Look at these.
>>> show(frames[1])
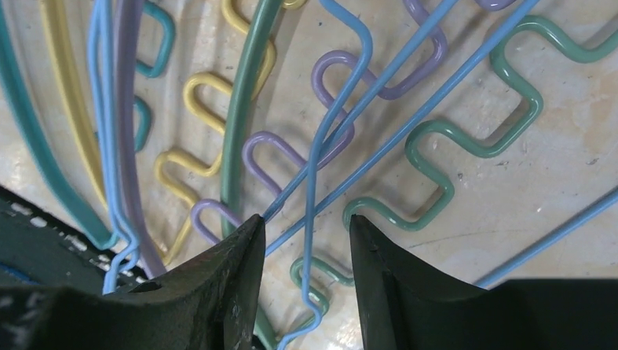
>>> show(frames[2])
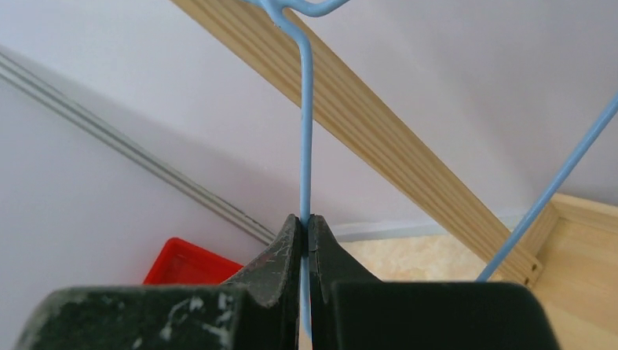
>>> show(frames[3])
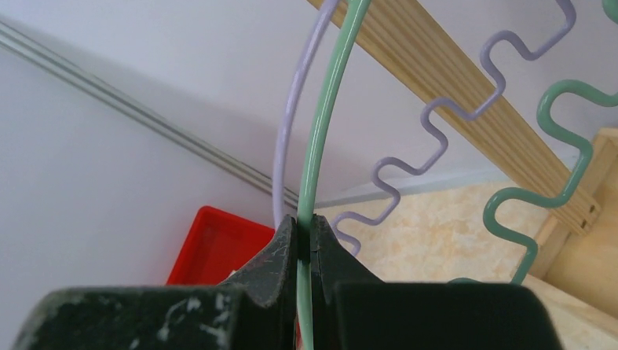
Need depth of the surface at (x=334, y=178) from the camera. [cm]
Roughly 83.2 cm from the viewpoint.
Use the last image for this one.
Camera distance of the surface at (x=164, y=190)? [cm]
The surface at (x=164, y=190) sits about 78.5 cm away.
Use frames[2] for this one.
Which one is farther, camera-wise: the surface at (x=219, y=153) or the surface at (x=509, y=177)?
The surface at (x=219, y=153).
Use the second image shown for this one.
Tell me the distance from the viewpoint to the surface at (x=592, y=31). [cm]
It's roughly 31.3 cm from the lens.
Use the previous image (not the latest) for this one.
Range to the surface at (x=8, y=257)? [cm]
63.9 cm from the camera.
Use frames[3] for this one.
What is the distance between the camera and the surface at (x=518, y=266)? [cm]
The camera is 44.7 cm from the surface at (x=518, y=266).
